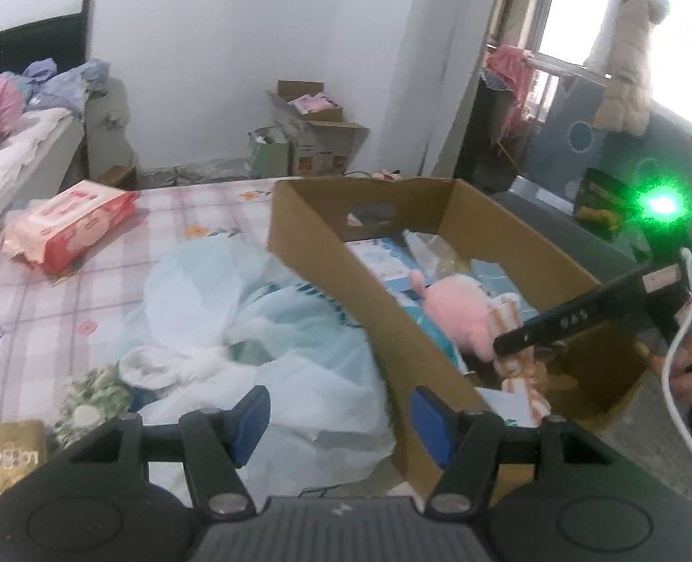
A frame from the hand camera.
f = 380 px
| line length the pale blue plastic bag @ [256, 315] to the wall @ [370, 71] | 1682 millimeters |
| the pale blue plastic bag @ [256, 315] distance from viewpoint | 232 millimeters |
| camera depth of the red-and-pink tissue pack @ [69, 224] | 370 millimeters |
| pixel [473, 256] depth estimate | 516 millimeters |
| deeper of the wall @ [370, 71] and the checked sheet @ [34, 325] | the wall |
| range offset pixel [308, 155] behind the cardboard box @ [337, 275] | 1438 millimeters |
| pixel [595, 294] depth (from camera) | 217 millimeters |
